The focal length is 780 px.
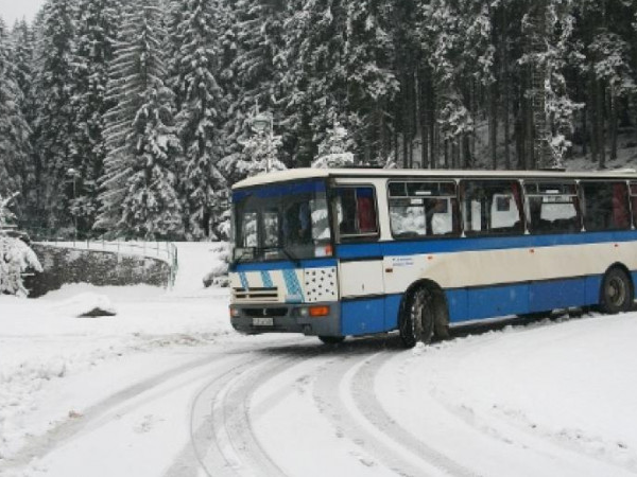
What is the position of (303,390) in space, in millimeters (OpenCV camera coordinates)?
(-194, 1912, 9804)

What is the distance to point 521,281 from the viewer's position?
51.2ft

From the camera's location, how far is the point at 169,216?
4866cm

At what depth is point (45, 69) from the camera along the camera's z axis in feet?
208

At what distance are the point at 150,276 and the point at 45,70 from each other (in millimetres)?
29917

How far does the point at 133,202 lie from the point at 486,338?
37.9 meters

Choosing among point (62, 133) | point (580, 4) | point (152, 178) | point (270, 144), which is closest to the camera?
point (270, 144)

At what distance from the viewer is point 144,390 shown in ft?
32.6

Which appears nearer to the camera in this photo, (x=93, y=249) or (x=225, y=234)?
(x=225, y=234)

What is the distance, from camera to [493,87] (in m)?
45.8

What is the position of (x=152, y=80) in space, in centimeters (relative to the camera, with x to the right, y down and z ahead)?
(-1062, -1014, 4987)

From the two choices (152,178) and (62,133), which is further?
(62,133)

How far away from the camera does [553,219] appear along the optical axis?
1650cm

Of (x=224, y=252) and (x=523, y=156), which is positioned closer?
(x=224, y=252)

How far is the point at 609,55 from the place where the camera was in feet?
140

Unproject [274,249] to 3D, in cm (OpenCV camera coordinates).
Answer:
(-73, 18, 1292)

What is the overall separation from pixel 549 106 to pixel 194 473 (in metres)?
31.0

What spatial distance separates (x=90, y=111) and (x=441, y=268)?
5047cm

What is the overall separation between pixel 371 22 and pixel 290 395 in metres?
32.7

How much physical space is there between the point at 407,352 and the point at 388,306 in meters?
0.82

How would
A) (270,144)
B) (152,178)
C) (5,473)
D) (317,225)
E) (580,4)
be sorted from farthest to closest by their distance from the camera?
(152,178), (580,4), (270,144), (317,225), (5,473)

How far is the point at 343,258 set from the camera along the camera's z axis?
12.4 meters

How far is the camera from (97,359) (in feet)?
41.7
